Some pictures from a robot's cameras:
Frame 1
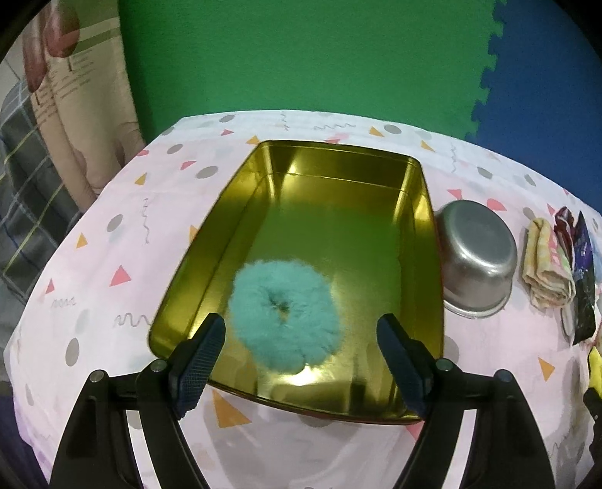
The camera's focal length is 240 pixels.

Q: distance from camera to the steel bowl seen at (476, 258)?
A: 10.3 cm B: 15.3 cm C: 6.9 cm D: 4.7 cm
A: B: 15.3 cm
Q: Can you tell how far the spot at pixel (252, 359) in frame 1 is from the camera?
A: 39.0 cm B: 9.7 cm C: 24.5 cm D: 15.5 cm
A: D: 15.5 cm
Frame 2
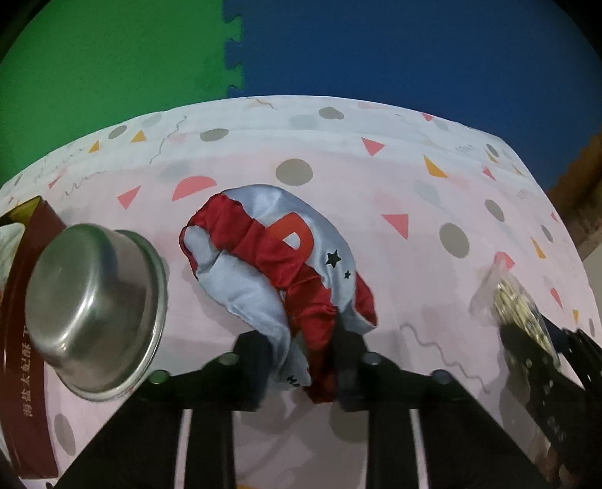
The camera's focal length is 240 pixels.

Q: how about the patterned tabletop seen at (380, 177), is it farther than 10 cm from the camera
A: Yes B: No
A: A: Yes
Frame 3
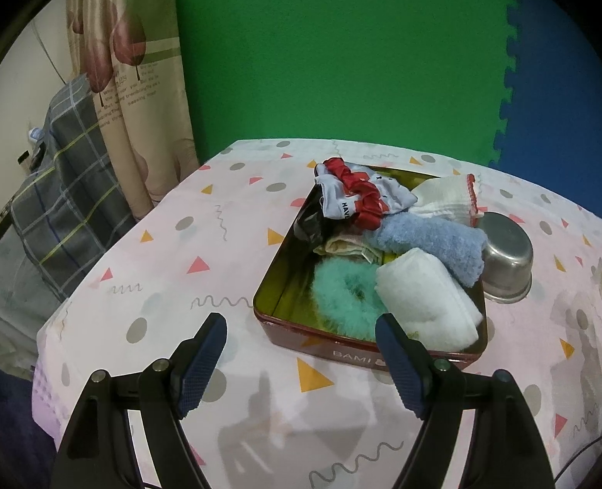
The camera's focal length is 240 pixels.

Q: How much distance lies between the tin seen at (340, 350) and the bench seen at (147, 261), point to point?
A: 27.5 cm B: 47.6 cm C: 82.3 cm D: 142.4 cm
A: A: 27.5 cm
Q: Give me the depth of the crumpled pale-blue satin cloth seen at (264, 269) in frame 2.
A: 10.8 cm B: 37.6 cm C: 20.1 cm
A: A: 10.8 cm
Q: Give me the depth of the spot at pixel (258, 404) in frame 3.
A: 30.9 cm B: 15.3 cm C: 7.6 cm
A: B: 15.3 cm
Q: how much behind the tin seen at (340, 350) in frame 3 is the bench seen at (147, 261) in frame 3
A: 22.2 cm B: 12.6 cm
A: B: 12.6 cm
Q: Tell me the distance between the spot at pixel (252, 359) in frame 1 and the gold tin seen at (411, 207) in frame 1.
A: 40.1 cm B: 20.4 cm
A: B: 20.4 cm
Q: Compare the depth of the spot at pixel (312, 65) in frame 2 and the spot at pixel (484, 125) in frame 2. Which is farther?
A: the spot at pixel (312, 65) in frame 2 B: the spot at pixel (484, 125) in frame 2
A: B: the spot at pixel (484, 125) in frame 2
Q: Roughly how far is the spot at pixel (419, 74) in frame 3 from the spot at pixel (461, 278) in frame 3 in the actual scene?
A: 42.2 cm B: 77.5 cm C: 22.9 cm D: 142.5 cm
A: A: 42.2 cm
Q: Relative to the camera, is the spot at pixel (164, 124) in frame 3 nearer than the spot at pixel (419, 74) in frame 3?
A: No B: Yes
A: A: No
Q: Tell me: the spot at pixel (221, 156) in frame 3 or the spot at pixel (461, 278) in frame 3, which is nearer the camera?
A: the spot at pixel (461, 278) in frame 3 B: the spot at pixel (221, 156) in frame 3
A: A: the spot at pixel (461, 278) in frame 3
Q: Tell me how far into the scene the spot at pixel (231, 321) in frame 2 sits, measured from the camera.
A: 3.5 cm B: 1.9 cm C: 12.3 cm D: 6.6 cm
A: C: 12.3 cm
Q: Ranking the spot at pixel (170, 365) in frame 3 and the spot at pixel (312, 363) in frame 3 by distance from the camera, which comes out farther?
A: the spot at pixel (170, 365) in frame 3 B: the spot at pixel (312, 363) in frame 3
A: B: the spot at pixel (312, 363) in frame 3
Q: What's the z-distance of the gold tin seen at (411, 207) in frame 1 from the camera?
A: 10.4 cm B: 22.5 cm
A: B: 22.5 cm
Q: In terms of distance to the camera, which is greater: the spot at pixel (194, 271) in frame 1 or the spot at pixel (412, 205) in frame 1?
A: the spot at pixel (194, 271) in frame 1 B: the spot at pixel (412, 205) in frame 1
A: B: the spot at pixel (412, 205) in frame 1
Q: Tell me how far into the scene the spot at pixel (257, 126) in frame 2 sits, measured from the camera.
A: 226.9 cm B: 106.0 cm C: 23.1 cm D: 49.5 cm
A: C: 23.1 cm
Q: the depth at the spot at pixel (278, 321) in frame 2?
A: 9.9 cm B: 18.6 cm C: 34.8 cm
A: A: 9.9 cm
